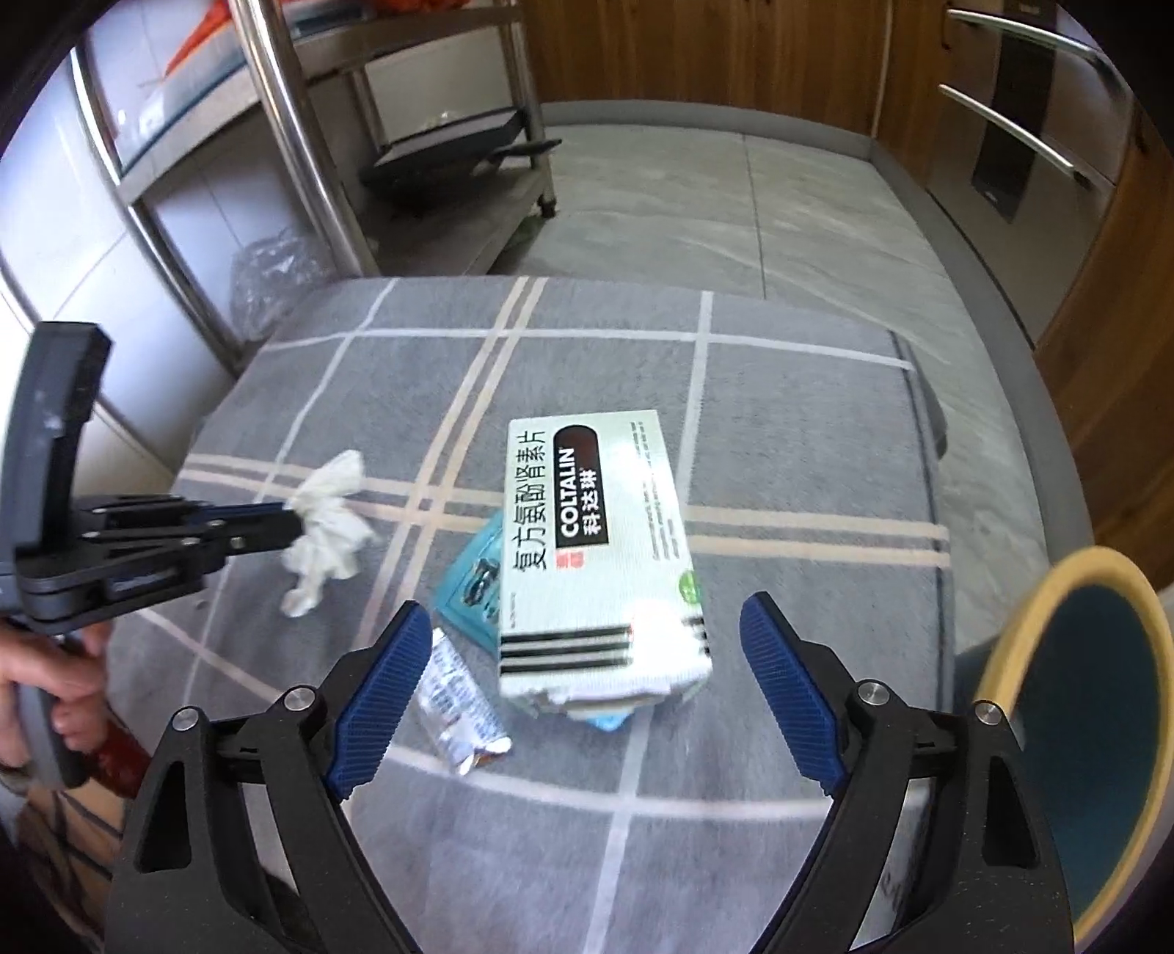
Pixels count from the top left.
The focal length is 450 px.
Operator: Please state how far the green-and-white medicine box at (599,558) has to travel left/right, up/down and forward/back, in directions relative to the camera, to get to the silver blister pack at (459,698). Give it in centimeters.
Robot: Left: 5.4 cm; down: 5.6 cm; back: 0.5 cm.
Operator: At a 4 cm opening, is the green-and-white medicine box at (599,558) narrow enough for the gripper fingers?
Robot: No.
